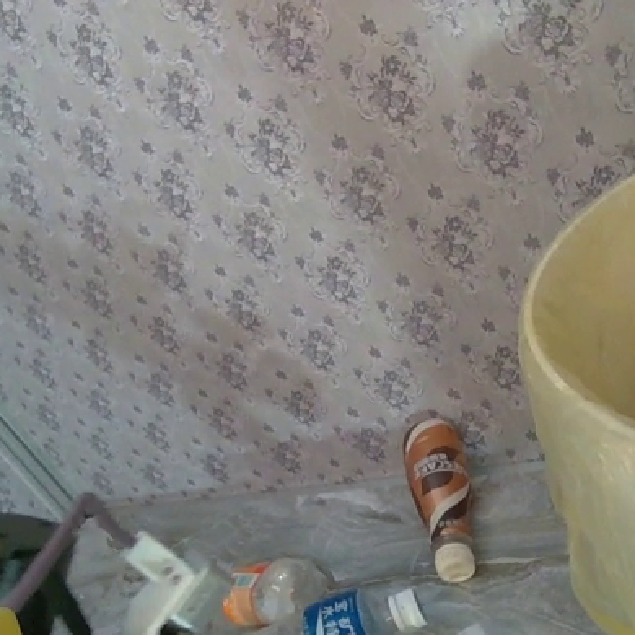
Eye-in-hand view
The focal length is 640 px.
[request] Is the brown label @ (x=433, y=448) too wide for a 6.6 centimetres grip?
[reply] No
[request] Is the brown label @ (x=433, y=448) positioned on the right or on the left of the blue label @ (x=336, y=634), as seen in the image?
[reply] Right
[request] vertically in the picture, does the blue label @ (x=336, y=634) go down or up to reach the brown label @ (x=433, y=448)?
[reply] Up
